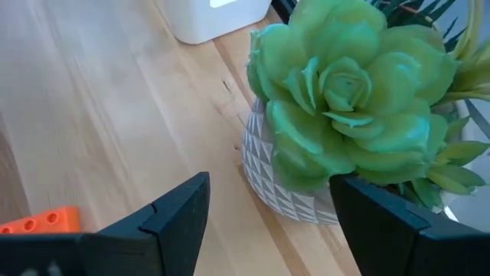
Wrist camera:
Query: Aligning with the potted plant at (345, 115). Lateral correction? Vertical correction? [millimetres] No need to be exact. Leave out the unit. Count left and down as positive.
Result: [-32, -27]
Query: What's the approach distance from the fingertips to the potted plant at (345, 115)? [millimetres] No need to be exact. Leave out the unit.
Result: 11
